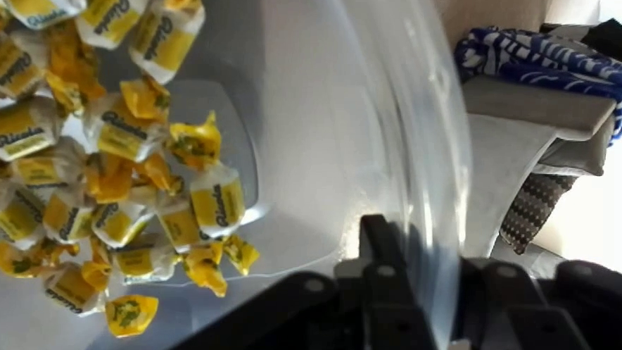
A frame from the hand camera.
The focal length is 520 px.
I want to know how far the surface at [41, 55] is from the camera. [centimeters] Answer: 16.5
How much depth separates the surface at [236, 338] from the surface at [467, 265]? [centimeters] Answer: 3.0
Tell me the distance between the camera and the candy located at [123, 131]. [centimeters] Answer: 17.0
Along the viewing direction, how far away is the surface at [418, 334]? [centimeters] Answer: 9.4
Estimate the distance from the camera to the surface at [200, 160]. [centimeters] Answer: 18.4
